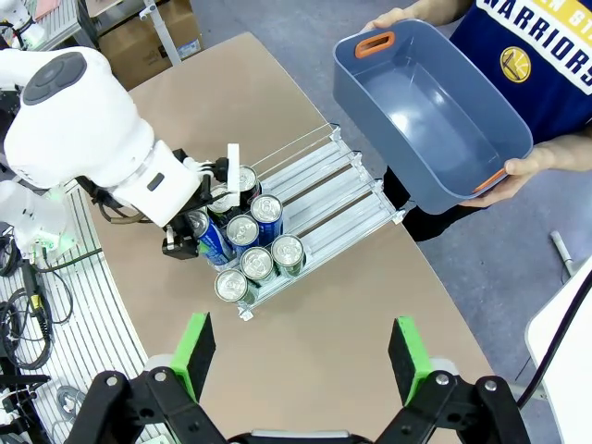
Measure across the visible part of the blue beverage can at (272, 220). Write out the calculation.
True span ≈ 4.3 cm
Endpoints: (256, 220), (282, 220)
Span in the image = 282 - 256 = 26 px
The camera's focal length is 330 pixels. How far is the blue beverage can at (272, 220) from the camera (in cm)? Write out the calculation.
Distance = focal length × true span / span in the image = 330 × 4.3 / 26 = 54.6 cm
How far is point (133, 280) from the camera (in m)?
0.656
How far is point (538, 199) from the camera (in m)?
1.626
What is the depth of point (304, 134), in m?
0.736
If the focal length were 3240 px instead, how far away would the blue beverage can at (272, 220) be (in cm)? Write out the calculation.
Distance = focal length × true span / span in the image = 3240 × 4.3 / 26 = 535.8 cm
